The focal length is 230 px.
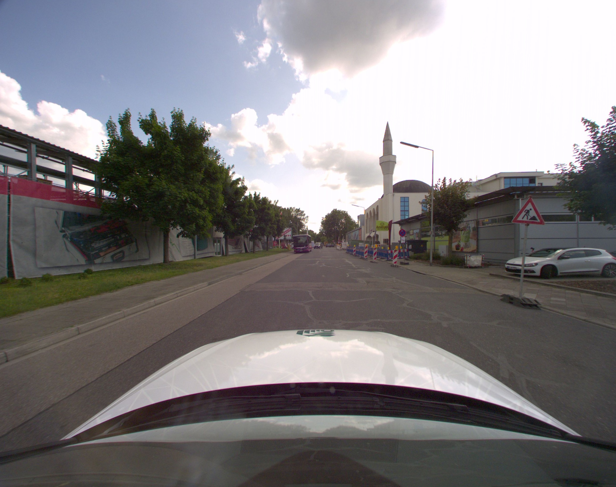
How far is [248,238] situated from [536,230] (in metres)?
33.4

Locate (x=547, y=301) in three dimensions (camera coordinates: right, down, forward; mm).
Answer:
(6749, 1685, 6605)

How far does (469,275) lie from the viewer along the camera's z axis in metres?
11.6

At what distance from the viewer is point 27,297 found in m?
6.11

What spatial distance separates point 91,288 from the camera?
7.50 meters

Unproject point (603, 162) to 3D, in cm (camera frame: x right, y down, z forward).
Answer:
(1039, -279, 823)

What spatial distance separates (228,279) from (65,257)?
7.41m

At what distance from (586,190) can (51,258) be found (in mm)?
22331

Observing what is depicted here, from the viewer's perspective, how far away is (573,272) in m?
10.3

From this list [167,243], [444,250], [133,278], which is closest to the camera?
[133,278]

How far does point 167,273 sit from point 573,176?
17.6 m

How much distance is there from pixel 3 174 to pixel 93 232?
365cm

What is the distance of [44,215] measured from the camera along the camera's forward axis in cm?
996

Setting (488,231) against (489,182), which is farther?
(489,182)

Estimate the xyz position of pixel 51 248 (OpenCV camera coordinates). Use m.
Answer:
(-11.50, 0.28, 10.17)

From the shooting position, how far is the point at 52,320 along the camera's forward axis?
4865 millimetres

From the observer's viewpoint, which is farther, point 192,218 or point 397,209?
point 397,209

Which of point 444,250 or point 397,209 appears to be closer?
point 444,250

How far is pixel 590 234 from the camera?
50.3ft

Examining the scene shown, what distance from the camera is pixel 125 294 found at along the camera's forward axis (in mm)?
7245

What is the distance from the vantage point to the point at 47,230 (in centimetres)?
1005

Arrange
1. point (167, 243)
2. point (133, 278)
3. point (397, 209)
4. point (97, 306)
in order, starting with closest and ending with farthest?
point (97, 306), point (133, 278), point (167, 243), point (397, 209)

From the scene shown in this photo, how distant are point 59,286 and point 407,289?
1171cm
